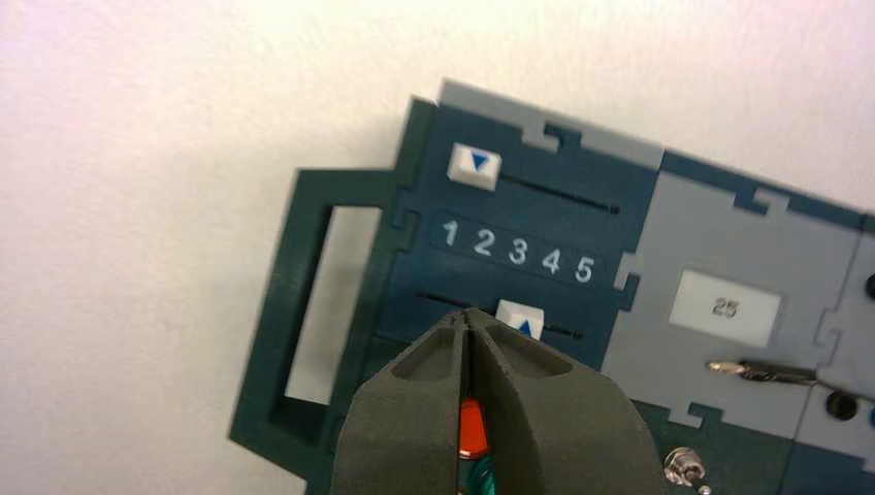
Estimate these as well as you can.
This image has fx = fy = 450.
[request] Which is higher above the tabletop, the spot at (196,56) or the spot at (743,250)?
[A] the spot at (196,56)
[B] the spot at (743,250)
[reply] B
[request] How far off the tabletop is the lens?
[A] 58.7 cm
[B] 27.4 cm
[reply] B
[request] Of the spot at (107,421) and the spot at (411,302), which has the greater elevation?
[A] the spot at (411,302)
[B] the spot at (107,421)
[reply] A
